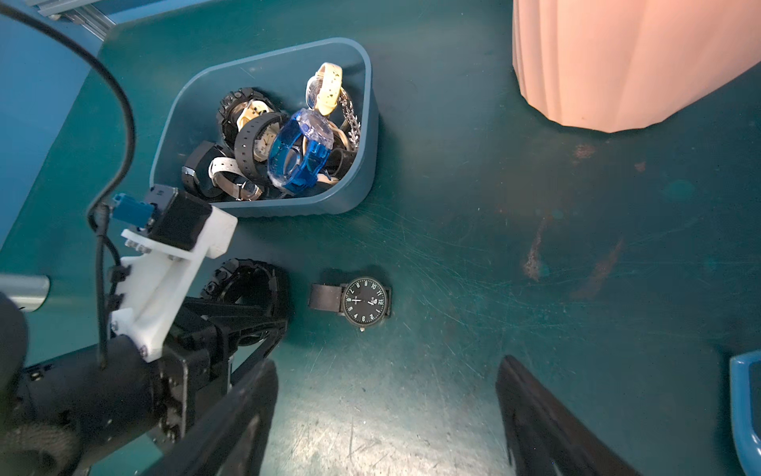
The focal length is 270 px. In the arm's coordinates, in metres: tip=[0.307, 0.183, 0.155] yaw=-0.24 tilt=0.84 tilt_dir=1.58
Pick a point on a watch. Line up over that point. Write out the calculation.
Watch: at (360, 300)
Going straight down, the gripper lands at: (426, 352)
Error right in the image ≈ -0.054 m
Error up in the image ≈ 0.040 m
Image right, in the arm's axes = (cos(yaw), sin(yaw)) = (cos(-0.24), sin(-0.24)) = (0.971, -0.238)
Image up, in the arm's axes = (-sin(yaw), cos(yaw)) = (0.238, 0.971)
Move = error right × image right + error up × image up = -0.054 × (0.971, -0.238) + 0.040 × (0.238, 0.971) = (-0.043, 0.052) m
Target = tip + move = (0.307, 0.183) + (-0.043, 0.052) = (0.264, 0.235) m
Distance to move = √((-0.043)² + 0.052²) = 0.067 m
Lined up before moving (within 0.02 m)? 0.067 ≥ 0.02, so no
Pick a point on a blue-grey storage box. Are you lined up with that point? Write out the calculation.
Blue-grey storage box: at (278, 71)
Going straight down, the gripper lands at: (426, 352)
Error right in the image ≈ -0.144 m
Error up in the image ≈ 0.268 m
Image right, in the arm's axes = (cos(yaw), sin(yaw)) = (cos(-0.24), sin(-0.24)) = (0.971, -0.238)
Image up, in the arm's axes = (-sin(yaw), cos(yaw)) = (0.238, 0.971)
Move = error right × image right + error up × image up = -0.144 × (0.971, -0.238) + 0.268 × (0.238, 0.971) = (-0.076, 0.294) m
Target = tip + move = (0.307, 0.183) + (-0.076, 0.294) = (0.231, 0.477) m
Distance to move = √((-0.076)² + 0.294²) = 0.304 m
Lined up (within 0.02 m)? 0.304 ≥ 0.02, so no
